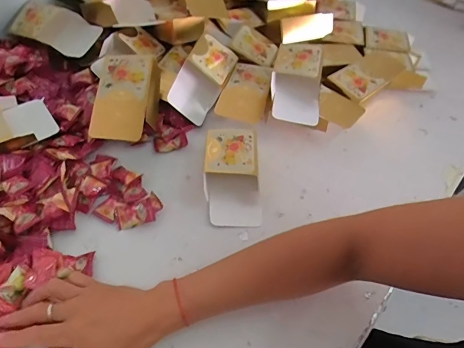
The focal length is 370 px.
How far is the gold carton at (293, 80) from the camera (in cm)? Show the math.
Opposite edges: (298, 43), (294, 123)
Actual size ≈ 12.0 cm
Apparent size = sqrt((298 - 294)^2 + (123 - 43)^2) = 80 px
Distance from the camera = focal length * actual size / apparent size = 370 * 12.0 / 80 = 55.5 cm
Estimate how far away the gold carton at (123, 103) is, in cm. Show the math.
Opposite edges: (123, 54), (123, 141)
Actual size ≈ 12.0 cm
Apparent size = 141 - 54 = 87 px
Distance from the camera = focal length * actual size / apparent size = 370 * 12.0 / 87 = 51.0 cm
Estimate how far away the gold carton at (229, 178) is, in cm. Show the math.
Opposite edges: (228, 128), (234, 227)
Actual size ≈ 13.3 cm
Apparent size = sqrt((234 - 228)^2 + (227 - 128)^2) = 99 px
Distance from the camera = focal length * actual size / apparent size = 370 * 13.3 / 99 = 49.7 cm
